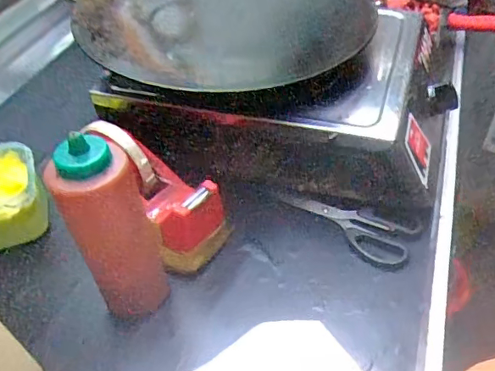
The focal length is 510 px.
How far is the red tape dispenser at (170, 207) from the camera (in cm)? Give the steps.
Edge pixels: (99, 120), (195, 272)
Actual span ≈ 17.9 cm
Apparent span = √((195 − 99)² + (272 − 120)²) = 180 px
Distance = focal length × actual span / apparent span = 510 × 17.9 / 180 = 50.7 cm
